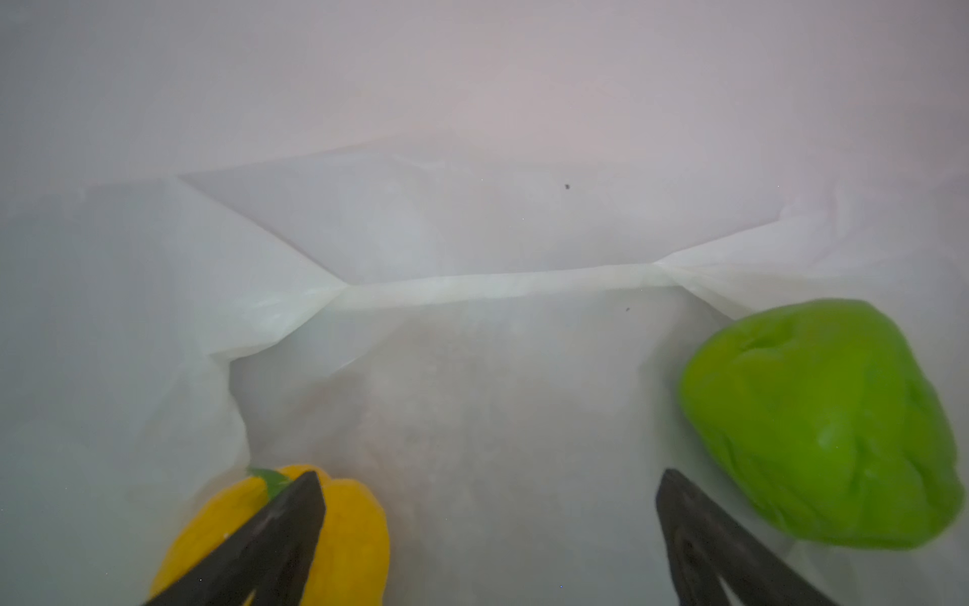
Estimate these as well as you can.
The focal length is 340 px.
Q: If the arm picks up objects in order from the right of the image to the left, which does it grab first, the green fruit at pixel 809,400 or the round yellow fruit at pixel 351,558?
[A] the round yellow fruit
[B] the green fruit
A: B
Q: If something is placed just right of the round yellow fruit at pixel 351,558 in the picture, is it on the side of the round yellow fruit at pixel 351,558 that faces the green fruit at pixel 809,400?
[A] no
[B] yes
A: B
